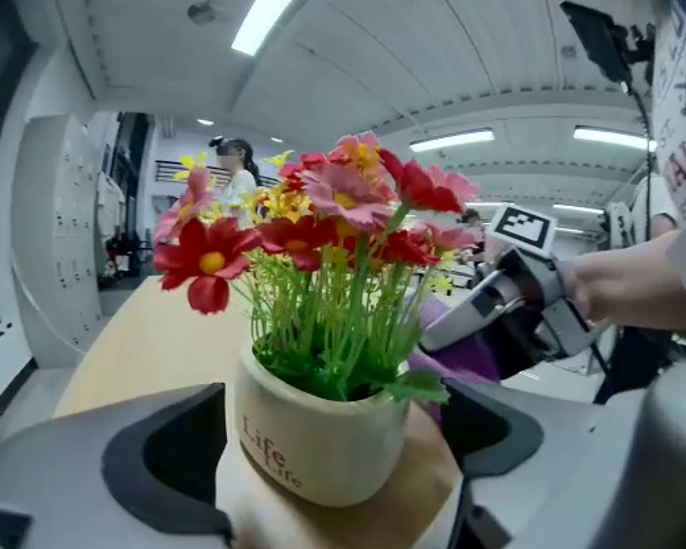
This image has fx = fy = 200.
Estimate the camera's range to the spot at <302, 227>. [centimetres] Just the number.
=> 10.4
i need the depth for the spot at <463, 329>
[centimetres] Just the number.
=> 16.4
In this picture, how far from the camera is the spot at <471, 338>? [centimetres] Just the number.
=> 16.4
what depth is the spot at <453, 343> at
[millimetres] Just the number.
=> 168
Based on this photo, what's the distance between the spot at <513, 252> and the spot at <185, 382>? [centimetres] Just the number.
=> 39.2
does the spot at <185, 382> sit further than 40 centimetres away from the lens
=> No.
